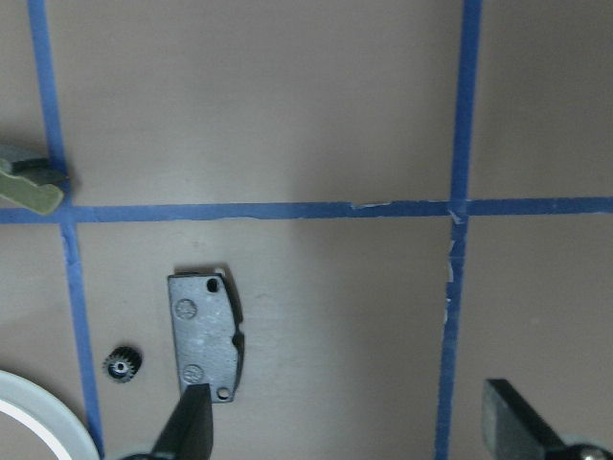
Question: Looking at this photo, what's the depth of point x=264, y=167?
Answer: about 0.264 m

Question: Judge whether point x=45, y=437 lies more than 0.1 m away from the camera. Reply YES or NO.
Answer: YES

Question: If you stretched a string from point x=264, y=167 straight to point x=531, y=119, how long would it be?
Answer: about 0.154 m

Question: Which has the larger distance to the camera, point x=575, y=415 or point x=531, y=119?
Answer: point x=575, y=415

